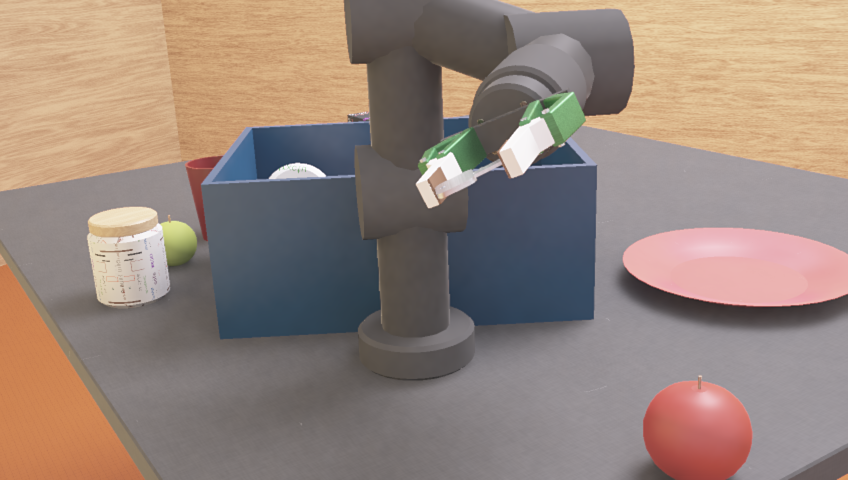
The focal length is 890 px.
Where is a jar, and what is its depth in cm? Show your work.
Location: (128, 257)
Edge pixels: (120, 208), (136, 306)
Size in the image = √((136 - 120)² + (306 - 208)²) = 99 px
Physical size ≈ 11.9 cm
Distance from the camera = focal length · physical size / size in the image = 890 · 11.9 / 99 = 107.0 cm
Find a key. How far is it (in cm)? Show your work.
Location: (463, 180)
Edge pixels: (436, 193), (500, 161)
Size in the image = √((500 - 436)² + (193 - 161)²) = 72 px
Physical size ≈ 4.3 cm
Distance from the camera = focal length · physical size / size in the image = 890 · 4.3 / 72 = 53.2 cm
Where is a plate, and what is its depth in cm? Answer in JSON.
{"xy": [740, 267], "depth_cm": 107.5}
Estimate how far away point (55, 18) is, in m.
3.758
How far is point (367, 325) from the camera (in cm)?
87.9
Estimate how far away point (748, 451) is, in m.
0.642
